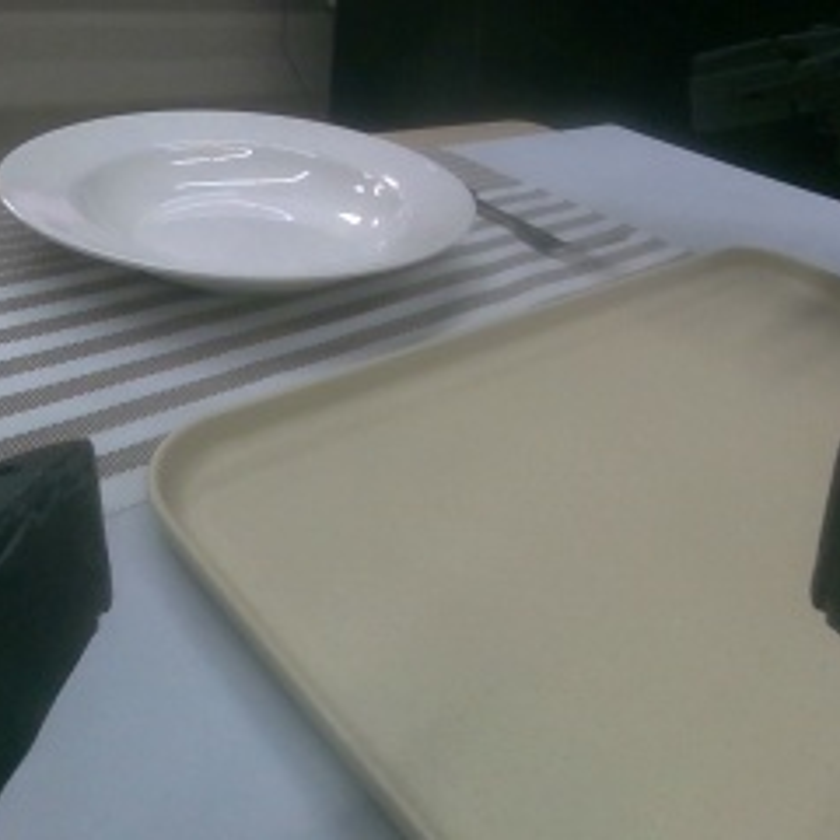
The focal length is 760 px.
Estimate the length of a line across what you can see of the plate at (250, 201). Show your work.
Physical size ≈ 20.4 cm
Edges: (5, 201), (470, 201)
Size in the image = 470 - 5 = 465 px
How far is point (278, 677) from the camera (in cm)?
17.1
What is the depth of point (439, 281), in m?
0.370
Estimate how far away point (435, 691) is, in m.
0.177
